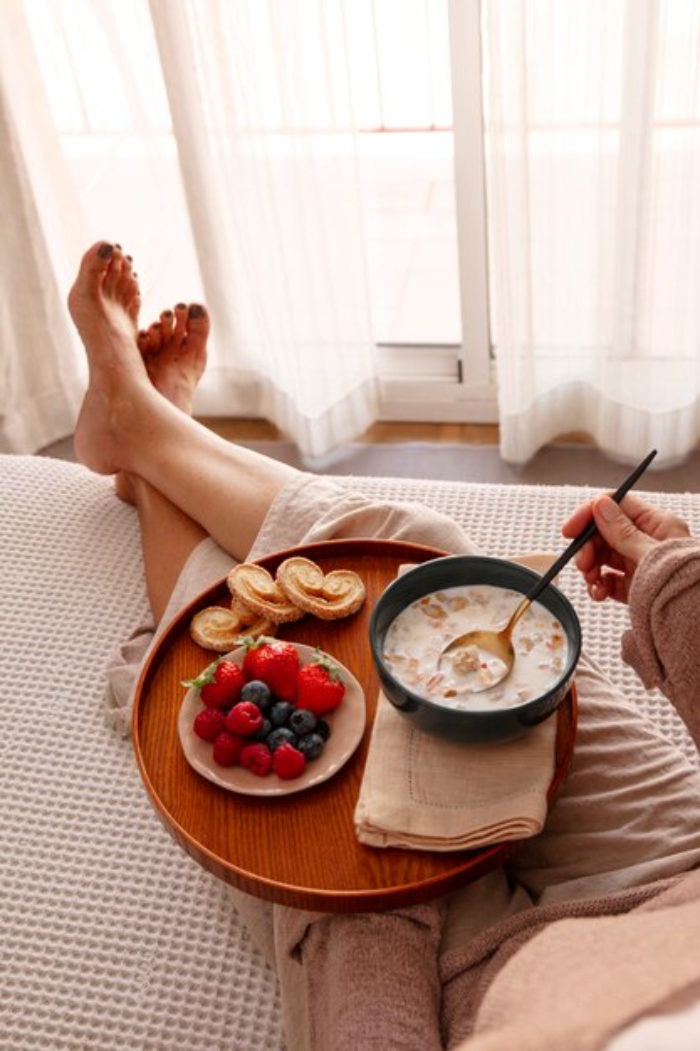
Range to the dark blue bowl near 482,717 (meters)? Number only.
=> 1.260
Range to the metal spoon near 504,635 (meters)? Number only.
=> 1.323
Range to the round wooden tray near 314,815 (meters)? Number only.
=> 1.323
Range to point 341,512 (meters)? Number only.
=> 1.609
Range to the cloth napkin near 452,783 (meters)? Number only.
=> 1.301
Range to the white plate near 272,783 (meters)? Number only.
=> 1.338
